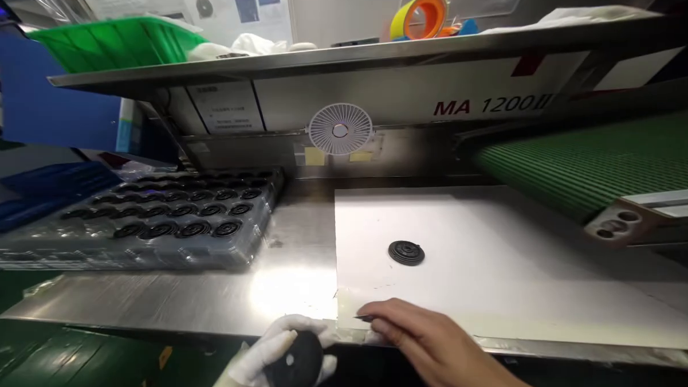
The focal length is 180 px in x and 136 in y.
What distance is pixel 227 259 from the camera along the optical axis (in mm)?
297

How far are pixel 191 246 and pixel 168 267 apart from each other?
0.327 ft

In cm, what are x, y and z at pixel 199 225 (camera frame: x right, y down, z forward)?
(-31.5, 9.3, 34.4)

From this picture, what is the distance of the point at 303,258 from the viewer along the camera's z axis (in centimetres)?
35.5

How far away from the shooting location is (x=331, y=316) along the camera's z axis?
0.262 m

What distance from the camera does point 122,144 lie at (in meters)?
0.402

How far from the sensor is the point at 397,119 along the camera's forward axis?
2.000ft

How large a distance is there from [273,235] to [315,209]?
0.150 meters

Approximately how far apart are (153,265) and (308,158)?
0.537 m

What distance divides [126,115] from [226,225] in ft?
1.628

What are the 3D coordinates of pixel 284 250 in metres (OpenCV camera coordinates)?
(-0.129, 0.164, 0.369)

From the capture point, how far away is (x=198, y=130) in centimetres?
56.0

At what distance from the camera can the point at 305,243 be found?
39.2 cm

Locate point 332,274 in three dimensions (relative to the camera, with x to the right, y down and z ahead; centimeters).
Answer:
(-2.2, 19.4, 32.5)

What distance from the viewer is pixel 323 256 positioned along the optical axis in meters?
0.360

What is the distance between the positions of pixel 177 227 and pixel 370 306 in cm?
41.8

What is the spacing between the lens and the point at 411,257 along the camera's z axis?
0.356m
